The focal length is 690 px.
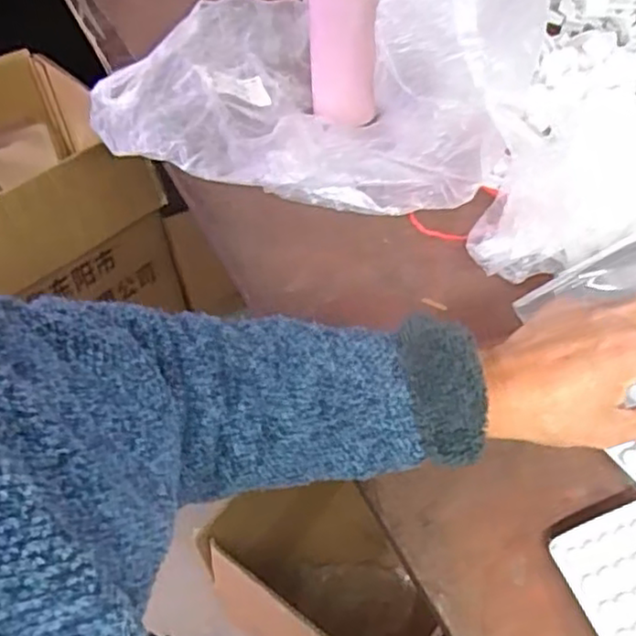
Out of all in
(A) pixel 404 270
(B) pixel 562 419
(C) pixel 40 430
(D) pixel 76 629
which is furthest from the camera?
(A) pixel 404 270

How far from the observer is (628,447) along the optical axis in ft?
1.40

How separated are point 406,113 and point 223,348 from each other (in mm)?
305

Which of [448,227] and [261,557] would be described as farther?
[261,557]

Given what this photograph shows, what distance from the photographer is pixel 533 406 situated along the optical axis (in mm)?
372

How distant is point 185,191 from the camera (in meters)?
0.64

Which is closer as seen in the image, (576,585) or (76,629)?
(76,629)

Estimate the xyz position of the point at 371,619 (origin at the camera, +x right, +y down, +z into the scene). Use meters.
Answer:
(0.084, 0.450, 1.036)

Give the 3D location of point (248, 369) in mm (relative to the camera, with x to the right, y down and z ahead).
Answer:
(-36, 27, 374)

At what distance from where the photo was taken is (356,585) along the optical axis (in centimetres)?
106.2

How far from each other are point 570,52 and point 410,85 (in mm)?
230

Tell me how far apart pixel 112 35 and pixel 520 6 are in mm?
497

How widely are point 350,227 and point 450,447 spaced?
27.4cm

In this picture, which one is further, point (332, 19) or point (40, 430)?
point (332, 19)

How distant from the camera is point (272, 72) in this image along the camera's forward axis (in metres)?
0.69

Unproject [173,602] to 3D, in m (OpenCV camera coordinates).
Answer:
(-0.216, 0.434, 1.081)

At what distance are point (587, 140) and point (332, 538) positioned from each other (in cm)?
70.7

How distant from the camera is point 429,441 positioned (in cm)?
36.8

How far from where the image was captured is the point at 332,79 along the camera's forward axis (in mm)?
645

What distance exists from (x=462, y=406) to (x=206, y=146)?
40.3 centimetres

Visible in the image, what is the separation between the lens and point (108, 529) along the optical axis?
9.97 inches

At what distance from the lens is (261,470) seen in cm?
38.6

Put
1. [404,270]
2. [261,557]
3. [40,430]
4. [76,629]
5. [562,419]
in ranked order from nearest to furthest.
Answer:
[76,629] → [40,430] → [562,419] → [404,270] → [261,557]
